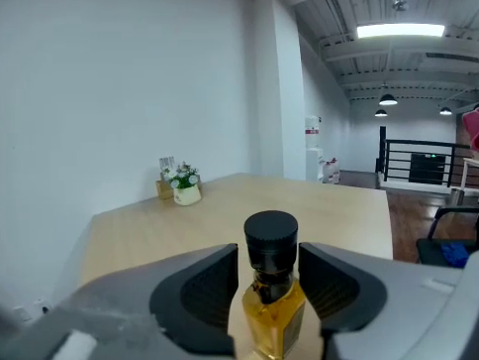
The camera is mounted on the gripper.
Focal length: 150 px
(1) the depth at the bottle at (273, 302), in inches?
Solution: 3.8 inches
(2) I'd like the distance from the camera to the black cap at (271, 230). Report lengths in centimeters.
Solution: 9.3 centimeters
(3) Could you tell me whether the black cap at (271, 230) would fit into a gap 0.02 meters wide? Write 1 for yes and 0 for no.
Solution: 0
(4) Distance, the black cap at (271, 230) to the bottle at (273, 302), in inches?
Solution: 2.7 inches
